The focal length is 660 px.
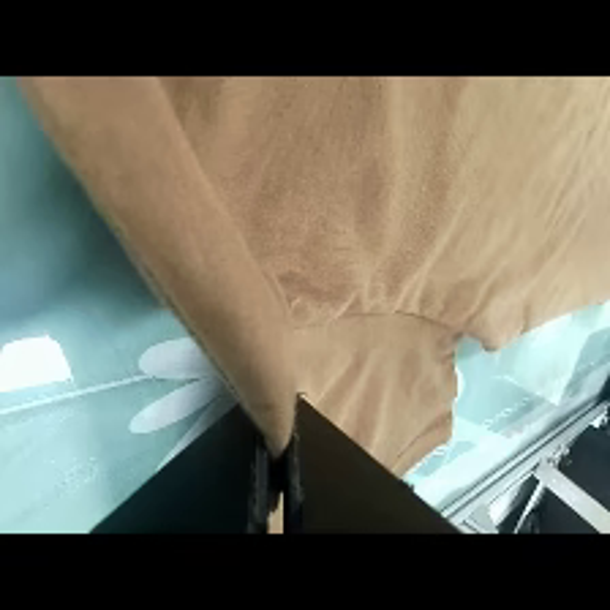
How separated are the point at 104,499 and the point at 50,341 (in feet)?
0.207

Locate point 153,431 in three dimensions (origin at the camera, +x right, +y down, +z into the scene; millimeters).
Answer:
(-39, 35, 197)

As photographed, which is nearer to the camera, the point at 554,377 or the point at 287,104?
the point at 287,104

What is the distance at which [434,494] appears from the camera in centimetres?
44.8

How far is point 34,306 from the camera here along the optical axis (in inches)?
5.75

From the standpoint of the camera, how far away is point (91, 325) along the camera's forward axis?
6.31 inches

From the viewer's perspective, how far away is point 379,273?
0.775ft

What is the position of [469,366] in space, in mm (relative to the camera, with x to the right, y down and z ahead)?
(107, 29, 379)

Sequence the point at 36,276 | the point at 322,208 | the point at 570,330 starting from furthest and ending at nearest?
1. the point at 570,330
2. the point at 322,208
3. the point at 36,276

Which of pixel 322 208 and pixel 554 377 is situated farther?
pixel 554 377

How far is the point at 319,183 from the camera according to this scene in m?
0.193

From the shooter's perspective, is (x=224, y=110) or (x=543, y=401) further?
(x=543, y=401)

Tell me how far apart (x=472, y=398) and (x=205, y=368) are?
256 mm

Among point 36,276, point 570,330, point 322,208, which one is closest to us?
point 36,276

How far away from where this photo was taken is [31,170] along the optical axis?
131 mm

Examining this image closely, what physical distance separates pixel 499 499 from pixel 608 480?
14.5 cm

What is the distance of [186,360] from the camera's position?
0.631 feet

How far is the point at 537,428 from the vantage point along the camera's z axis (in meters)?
0.589

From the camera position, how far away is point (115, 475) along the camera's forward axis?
0.193 m

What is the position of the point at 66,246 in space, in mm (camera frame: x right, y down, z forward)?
(-48, -15, 145)

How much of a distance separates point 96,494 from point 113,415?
0.028 metres

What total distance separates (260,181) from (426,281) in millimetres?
116
